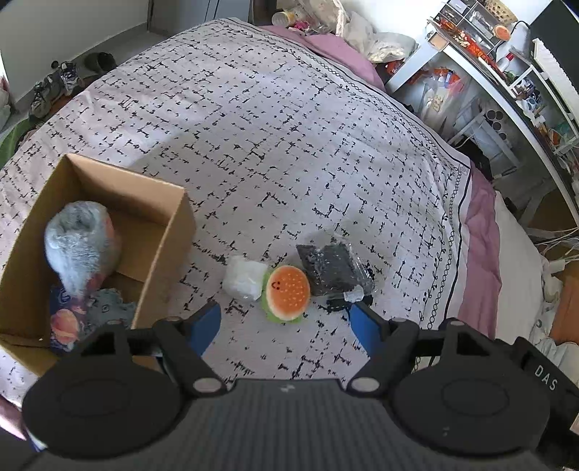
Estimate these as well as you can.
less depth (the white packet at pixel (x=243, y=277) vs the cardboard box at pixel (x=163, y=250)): the cardboard box
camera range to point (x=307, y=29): 638 mm
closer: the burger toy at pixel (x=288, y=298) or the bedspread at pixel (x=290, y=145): the burger toy
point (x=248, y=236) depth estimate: 310 mm
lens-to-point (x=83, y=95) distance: 306 mm
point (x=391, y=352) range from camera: 74 mm
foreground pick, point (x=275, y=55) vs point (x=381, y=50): point (x=275, y=55)
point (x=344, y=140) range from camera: 429 mm
